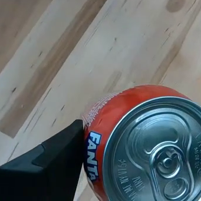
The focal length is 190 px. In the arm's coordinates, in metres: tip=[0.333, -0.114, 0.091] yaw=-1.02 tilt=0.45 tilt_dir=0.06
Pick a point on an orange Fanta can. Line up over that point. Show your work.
Orange Fanta can: pixel (154, 145)
Going straight down, the gripper lands at: (141, 129)
Offset right in the picture ≈ -0.003 m
Offset up in the picture ≈ -0.003 m
Picture right, in the arm's axes = (cos(yaw), sin(yaw)) = (cos(-1.02), sin(-1.02)) = (0.523, -0.852)
Picture up, in the arm's axes = (-sin(yaw), cos(yaw)) = (0.852, 0.523)
Move = offset right × picture right + offset up × picture up = -0.003 × (0.523, -0.852) + (-0.003) × (0.852, 0.523) = (-0.004, 0.001) m
New position = tip + move = (0.333, -0.114) + (-0.004, 0.001) = (0.329, -0.113) m
Distance to move = √((-0.004)² + 0.001²) = 0.004 m
Lined up already (within 0.02 m)? 0.004 < 0.02, so yes
